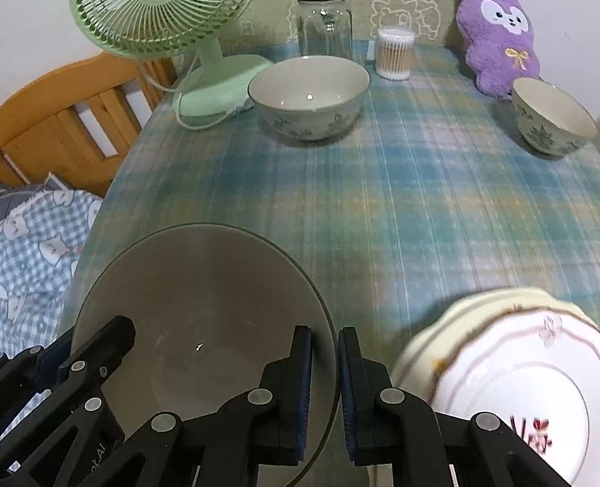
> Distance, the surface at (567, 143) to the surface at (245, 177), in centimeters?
About 36.2 cm apart.
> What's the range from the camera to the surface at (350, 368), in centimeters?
Its depth is about 8.9 cm.
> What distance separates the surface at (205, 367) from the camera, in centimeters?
Looks like 15.8 cm.
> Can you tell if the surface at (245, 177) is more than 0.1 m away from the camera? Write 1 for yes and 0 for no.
1
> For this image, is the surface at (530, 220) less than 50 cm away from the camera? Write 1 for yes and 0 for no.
1
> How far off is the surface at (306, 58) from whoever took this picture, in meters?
Its depth is about 0.319 m.
